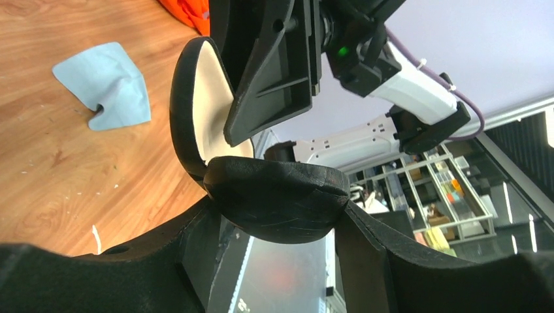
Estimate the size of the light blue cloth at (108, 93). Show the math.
True size ~ 11.6 cm
Edges: (85, 50), (125, 126)
Apparent size = sqrt((125 - 85)**2 + (126 - 50)**2) = 86 px
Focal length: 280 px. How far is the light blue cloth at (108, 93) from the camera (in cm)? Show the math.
Depth = focal length * true size / apparent size = 280 * 11.6 / 86 = 37.8 cm
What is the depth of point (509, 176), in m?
3.92
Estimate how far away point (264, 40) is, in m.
0.18
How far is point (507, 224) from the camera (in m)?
3.68
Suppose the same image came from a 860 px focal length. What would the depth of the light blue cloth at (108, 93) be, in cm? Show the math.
Depth = focal length * true size / apparent size = 860 * 11.6 / 86 = 116.0 cm
